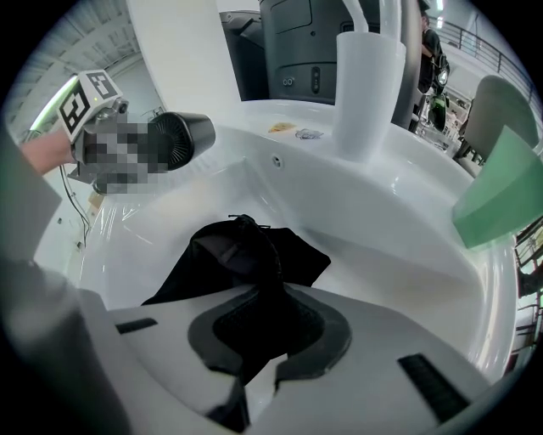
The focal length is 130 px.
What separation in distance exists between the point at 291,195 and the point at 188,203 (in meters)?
0.19

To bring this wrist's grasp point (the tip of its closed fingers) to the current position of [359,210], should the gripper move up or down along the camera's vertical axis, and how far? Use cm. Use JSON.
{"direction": "up", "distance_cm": 6.1}

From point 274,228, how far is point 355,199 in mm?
161

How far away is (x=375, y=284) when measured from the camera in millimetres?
141

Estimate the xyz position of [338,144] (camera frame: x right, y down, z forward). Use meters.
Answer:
(0.066, -0.074, 0.112)

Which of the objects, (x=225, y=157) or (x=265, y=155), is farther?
(x=225, y=157)

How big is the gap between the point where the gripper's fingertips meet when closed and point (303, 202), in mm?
122

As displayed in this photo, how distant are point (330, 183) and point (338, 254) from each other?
113 mm

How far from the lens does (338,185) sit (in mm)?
126

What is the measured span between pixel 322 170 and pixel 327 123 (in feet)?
0.31

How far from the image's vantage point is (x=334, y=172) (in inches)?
4.81

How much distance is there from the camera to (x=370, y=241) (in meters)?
0.12

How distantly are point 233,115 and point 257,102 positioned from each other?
0.07 metres

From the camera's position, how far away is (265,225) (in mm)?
257

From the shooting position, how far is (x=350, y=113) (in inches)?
3.20

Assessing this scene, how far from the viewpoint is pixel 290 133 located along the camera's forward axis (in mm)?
165

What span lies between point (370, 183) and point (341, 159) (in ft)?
0.13

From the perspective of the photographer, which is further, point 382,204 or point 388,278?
point 388,278

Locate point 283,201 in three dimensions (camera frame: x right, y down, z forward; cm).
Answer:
(1.7, -2.9, 22.7)

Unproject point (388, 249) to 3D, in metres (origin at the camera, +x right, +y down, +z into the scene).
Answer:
(0.122, 0.034, 0.109)

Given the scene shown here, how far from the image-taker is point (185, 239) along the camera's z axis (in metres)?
0.23

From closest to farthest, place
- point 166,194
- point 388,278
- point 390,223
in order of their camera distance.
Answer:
1. point 390,223
2. point 388,278
3. point 166,194

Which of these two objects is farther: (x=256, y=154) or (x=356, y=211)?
(x=256, y=154)

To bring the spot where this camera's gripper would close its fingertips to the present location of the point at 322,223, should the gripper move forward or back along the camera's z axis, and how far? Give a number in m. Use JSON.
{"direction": "forward", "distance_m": 0.071}

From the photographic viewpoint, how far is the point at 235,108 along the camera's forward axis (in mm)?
304

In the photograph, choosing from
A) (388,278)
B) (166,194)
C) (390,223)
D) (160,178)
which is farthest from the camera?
(160,178)

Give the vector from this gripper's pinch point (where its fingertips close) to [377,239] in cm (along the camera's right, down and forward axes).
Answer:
(11.8, -3.0, 1.0)
